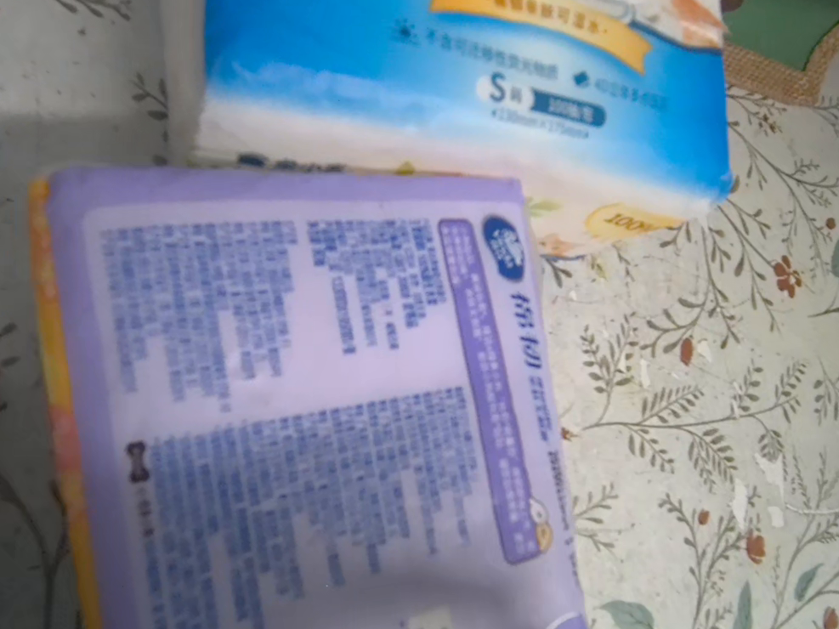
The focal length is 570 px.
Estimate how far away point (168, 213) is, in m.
0.091
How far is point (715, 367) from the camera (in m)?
0.232
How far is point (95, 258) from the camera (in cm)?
8.6
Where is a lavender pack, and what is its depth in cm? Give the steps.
Location: (310, 436)
Edges: (83, 568), (564, 488)
Apparent size = √((564 - 83)² + (568 - 488)²) = 488 px
Real size ≈ 8.6 cm
Depth = focal length × real size / apparent size = 570 × 8.6 / 488 = 10.0 cm
